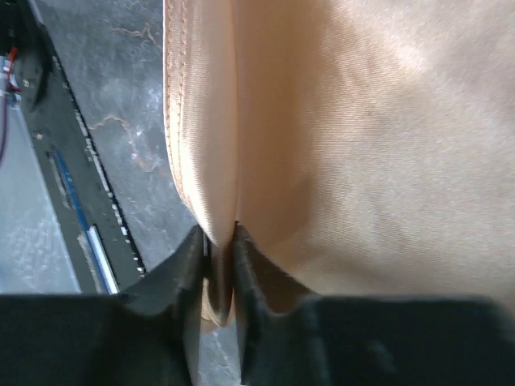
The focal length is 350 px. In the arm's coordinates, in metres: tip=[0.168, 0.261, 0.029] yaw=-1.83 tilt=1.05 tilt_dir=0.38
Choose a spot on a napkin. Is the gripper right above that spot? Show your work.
Napkin: at (383, 143)
Where the gripper would land: (255, 223)
Gap right in the image ≈ 0.057 m
Gap up in the image ≈ 0.037 m
Image right, in the arm's axes = (cos(yaw), sin(yaw)) = (cos(-1.83), sin(-1.83)) = (-0.256, -0.967)
Image up, in the arm's axes = (-sin(yaw), cos(yaw)) = (0.967, -0.256)
Move = gap right × image right + gap up × image up = 0.057 × (-0.256, -0.967) + 0.037 × (0.967, -0.256) = (0.021, -0.065) m
Target = tip + move = (0.168, 0.261) + (0.021, -0.065) = (0.189, 0.196) m
Distance to move = √(0.021² + (-0.065)²) = 0.068 m
Lined up (within 0.02 m)? 0.068 ≥ 0.02, so no
